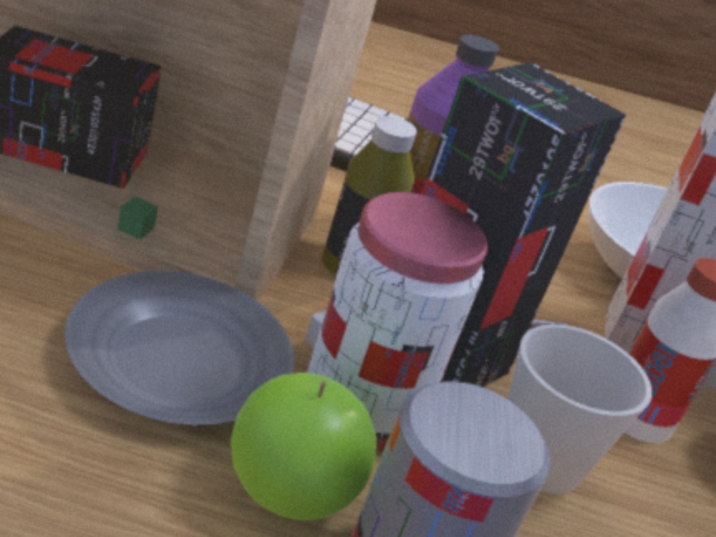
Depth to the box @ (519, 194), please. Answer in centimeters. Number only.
58.0
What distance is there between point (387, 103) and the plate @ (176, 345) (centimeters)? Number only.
48.8
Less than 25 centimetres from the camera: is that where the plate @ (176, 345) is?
no
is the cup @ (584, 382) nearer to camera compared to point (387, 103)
yes
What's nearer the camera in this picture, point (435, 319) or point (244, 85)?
point (435, 319)
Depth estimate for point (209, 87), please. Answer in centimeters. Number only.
78.5
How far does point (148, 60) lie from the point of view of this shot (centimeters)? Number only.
78.7
